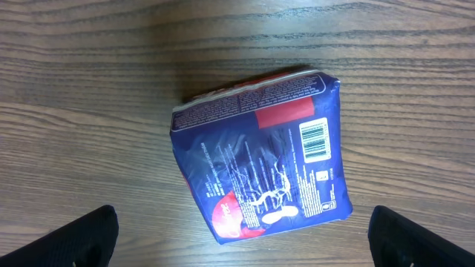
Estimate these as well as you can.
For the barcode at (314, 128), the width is 19 mm.
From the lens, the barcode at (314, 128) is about 160 mm away.
